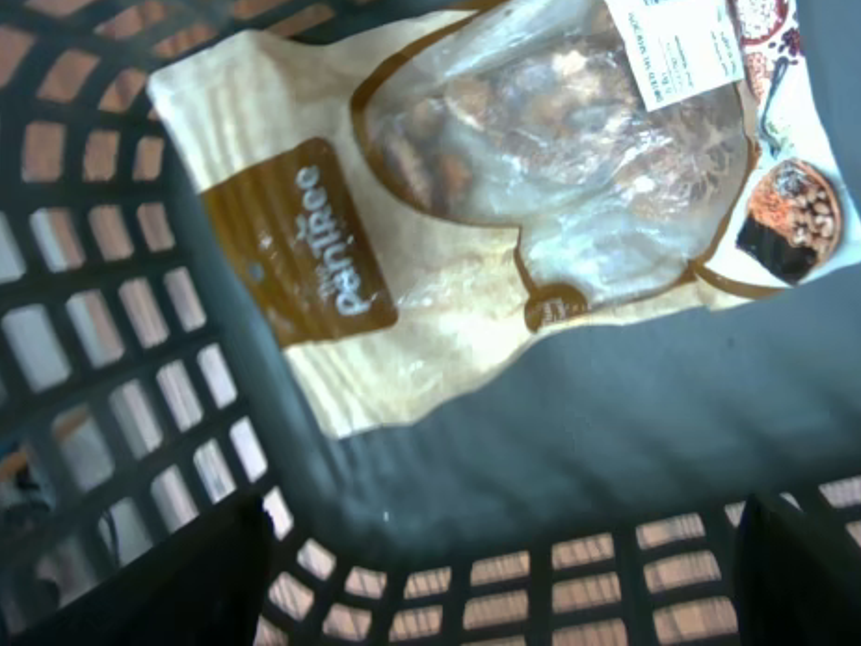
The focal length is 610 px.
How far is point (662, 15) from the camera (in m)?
0.20
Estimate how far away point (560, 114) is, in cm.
20.5
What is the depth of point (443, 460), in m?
0.28
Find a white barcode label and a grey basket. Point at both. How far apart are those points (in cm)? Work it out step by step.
White barcode label: at (681, 34), depth ≈ 19.8 cm
Grey basket: at (47, 330), depth ≈ 19.5 cm
Difference in the image plane ≈ 22.9 cm
Depth difference = 19.8 - 19.5 = 0.3 cm
Total distance = √(difference in the image plane² + depth difference²) = √(22.9² + 0.3²) = 22.9 cm
